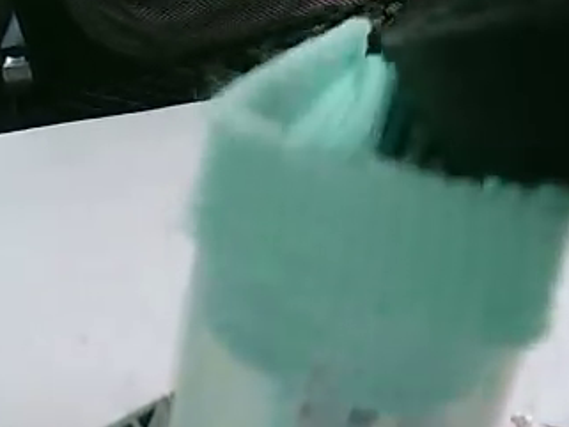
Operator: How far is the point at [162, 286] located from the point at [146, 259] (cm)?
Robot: 2
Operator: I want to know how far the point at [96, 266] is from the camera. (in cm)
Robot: 35
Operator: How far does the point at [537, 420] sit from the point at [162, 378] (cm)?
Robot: 14
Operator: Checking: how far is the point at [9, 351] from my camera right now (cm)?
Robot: 32
